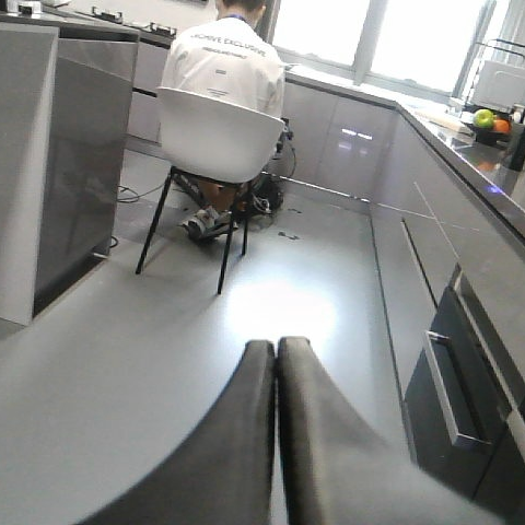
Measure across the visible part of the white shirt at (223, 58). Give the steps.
Real size ≈ 43.8 cm
Endpoints: (173, 44), (284, 75)
Apparent size = √((284 − 173)² + (75 − 44)²) = 115 px
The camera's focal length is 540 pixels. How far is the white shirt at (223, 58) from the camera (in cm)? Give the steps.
Distance from the camera = focal length × real size ÷ apparent size = 540 × 43.8 ÷ 115 = 205.7 cm
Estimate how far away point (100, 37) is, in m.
1.687
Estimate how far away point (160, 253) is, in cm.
248.0
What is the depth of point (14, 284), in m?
1.696
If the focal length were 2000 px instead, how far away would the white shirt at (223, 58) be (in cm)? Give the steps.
Distance from the camera = focal length × real size ÷ apparent size = 2000 × 43.8 ÷ 115 = 761.7 cm
